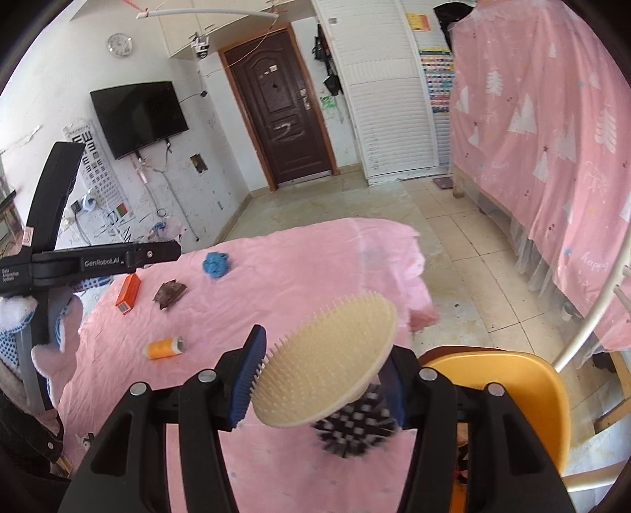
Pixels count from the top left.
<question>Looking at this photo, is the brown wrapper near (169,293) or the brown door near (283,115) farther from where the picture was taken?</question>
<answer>brown door</answer>
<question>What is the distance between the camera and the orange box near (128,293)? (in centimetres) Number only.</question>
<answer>30.8</answer>
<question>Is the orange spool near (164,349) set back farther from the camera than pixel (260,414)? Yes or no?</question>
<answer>yes</answer>
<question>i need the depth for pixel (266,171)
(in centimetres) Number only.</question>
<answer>278.8</answer>
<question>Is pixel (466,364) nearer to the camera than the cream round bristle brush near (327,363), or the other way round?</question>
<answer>cream round bristle brush near (327,363)</answer>
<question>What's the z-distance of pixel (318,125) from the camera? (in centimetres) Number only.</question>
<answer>246.4</answer>
